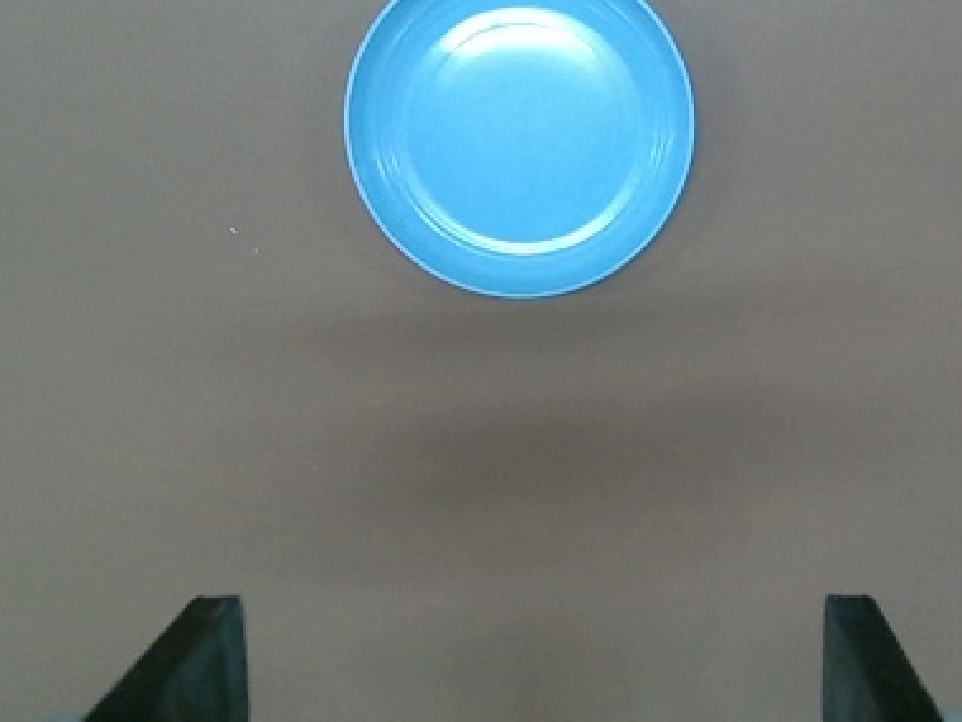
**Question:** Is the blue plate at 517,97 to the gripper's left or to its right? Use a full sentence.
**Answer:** Compared with the jaws, the blue plate at 517,97 is off to the left.

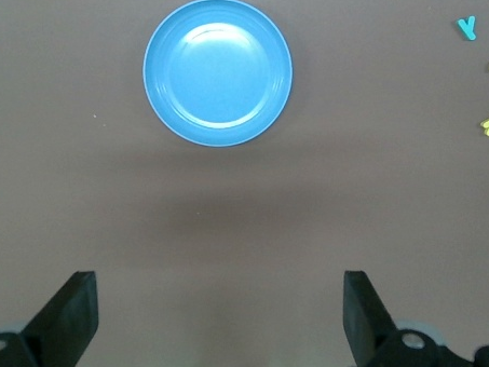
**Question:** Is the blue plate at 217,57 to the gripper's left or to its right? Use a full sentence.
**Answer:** Compared with the jaws, the blue plate at 217,57 is off to the left.

